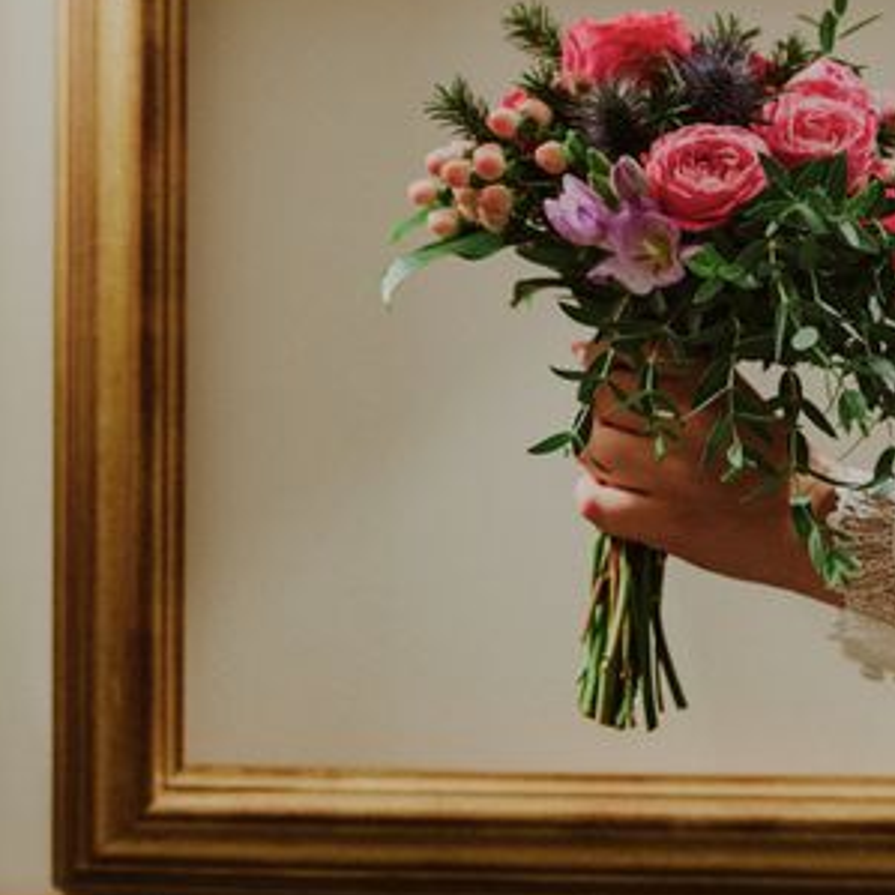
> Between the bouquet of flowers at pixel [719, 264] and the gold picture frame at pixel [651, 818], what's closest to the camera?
the bouquet of flowers
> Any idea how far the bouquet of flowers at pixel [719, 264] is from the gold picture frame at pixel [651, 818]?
34.7 centimeters
